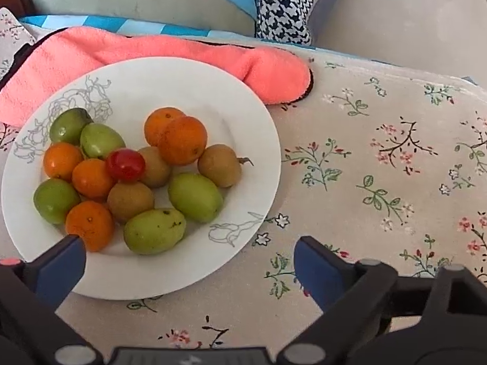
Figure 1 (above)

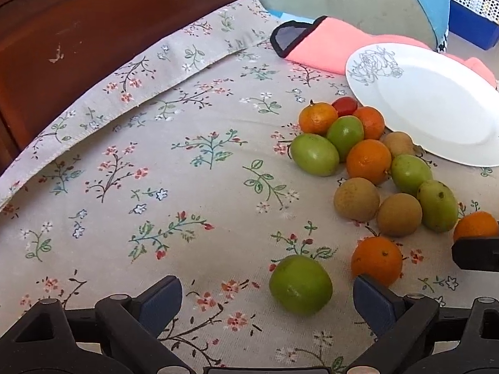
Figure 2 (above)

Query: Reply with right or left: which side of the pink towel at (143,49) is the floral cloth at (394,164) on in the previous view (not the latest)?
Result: right
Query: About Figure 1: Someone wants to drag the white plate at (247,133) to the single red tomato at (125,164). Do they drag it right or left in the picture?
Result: left
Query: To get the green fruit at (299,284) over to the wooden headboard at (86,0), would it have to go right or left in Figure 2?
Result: left
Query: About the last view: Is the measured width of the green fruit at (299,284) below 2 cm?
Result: no
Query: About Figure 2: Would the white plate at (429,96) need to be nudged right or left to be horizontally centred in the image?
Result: left
